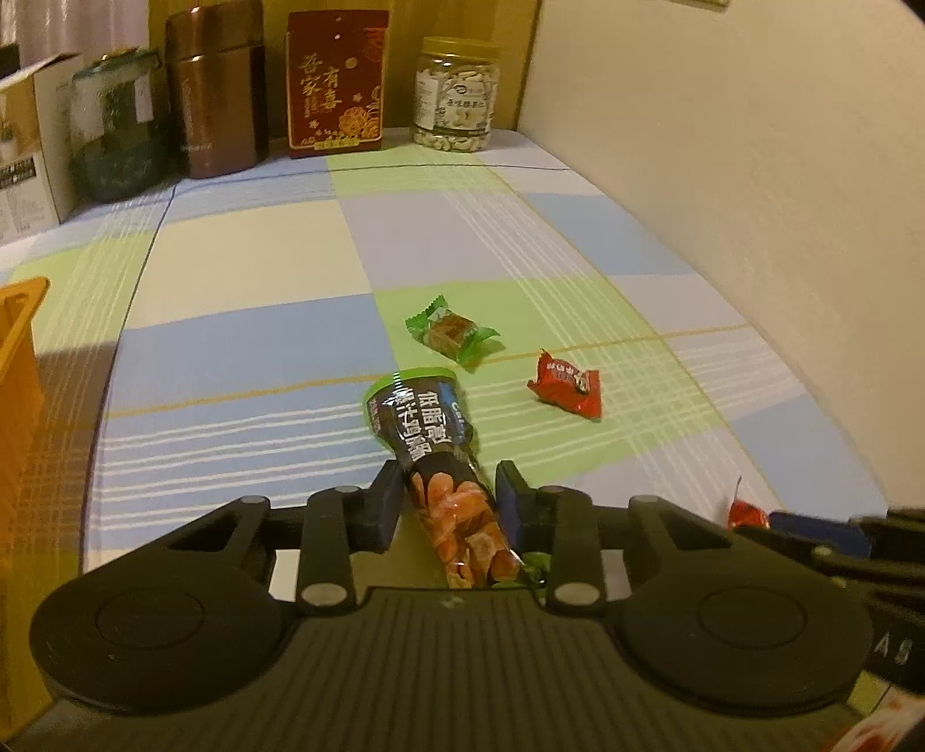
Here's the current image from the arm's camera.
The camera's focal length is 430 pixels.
If a box is put right beside the long dark snack pouch on its left-hand side in the picture, is it horizontally closer to the red-wrapped candy @ (567,385) than the long dark snack pouch is? no
Does moving the long dark snack pouch rightward, as the camera sees it, eat into the gap between it and the red-wrapped candy @ (567,385)? yes
For the part of the brown tin @ (217,93) to be kept by the crop, which half of the frame should be trimmed off, left or right? right
A caption banner slides in from one edge of the photo. From which edge, top or bottom, must it come to cover the green-wrapped candy @ (451,330) before the cashew jar? bottom
The brown tin @ (217,93) lands on which side, left or right, if the image is flipped side-to-side? right
